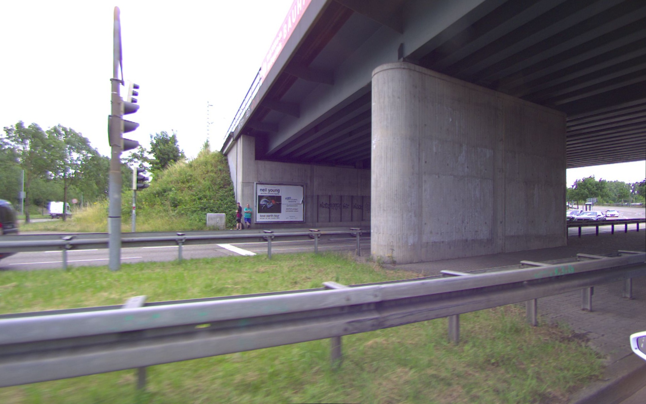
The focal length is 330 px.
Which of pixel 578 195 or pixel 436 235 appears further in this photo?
pixel 578 195

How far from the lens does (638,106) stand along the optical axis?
12687mm

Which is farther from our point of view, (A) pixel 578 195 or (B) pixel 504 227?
(A) pixel 578 195

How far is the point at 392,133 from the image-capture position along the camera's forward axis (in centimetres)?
805

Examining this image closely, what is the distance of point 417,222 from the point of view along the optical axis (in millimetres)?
8256

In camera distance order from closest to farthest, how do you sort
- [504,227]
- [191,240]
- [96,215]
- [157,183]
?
[191,240] < [504,227] < [96,215] < [157,183]

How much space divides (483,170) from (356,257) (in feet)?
15.0

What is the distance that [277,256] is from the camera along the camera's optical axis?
27.1 feet

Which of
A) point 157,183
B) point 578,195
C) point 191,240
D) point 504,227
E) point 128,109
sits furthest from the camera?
point 578,195

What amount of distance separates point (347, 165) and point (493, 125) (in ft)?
56.1

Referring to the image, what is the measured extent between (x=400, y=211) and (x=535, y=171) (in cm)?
624

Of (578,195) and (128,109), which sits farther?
(578,195)

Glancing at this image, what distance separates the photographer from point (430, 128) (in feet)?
27.8

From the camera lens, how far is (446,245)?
8.82m

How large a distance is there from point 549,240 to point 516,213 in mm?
2232

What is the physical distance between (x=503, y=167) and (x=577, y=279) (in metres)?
7.34

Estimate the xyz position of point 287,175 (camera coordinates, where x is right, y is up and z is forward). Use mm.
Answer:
(-2758, 1990, 23971)

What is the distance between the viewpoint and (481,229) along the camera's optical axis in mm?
9608

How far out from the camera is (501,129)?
10187 millimetres

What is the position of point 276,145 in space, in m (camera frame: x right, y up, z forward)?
(-3.11, 3.60, 21.07)

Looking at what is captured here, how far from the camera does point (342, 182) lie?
87.0 feet

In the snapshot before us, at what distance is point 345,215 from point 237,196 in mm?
8553

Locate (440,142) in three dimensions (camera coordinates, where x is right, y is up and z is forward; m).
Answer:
(3.01, 1.57, 8.70)
